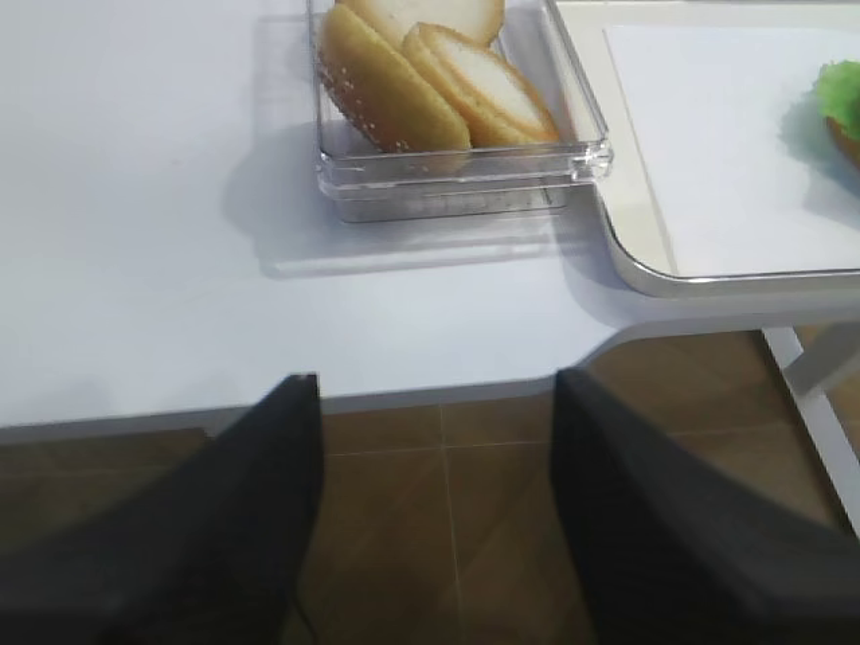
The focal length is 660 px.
Need to align with the frilly lettuce at <837, 88>: what's my horizontal and vertical correction, in cm?
23 cm to the right and 4 cm up to line up with the frilly lettuce at <837, 88>.
would 13 cm of forward travel leave the gripper short of the frilly lettuce at <837, 88>
Return a boolean.
true
